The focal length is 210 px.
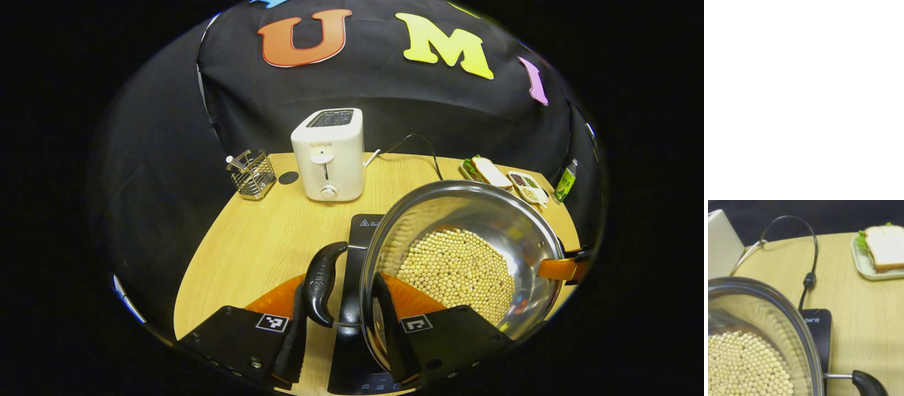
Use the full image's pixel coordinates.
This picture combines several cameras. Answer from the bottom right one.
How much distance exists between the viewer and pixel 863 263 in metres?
0.381

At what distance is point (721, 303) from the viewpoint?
222 millimetres

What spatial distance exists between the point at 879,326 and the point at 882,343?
3.2 cm

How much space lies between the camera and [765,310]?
7.56 inches

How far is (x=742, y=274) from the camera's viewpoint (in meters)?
0.480

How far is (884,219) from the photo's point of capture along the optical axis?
53.8 centimetres

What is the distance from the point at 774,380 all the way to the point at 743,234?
0.574 metres

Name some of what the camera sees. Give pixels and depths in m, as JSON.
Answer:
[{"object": "sandwich plate", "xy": [892, 251], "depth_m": 0.347}]

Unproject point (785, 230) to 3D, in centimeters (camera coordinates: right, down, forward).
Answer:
(-7.0, -24.2, 62.2)

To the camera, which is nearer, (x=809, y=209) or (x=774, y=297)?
(x=774, y=297)

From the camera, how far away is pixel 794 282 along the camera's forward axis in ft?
1.323

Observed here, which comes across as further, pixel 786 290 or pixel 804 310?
pixel 786 290

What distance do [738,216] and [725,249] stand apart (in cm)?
19.8

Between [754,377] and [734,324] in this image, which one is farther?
[734,324]

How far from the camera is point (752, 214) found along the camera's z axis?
58.0cm

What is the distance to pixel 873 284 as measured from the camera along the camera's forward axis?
1.154ft

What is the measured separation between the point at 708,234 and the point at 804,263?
0.226 m

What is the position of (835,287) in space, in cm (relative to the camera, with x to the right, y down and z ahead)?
(5.2, -2.1, 36.8)
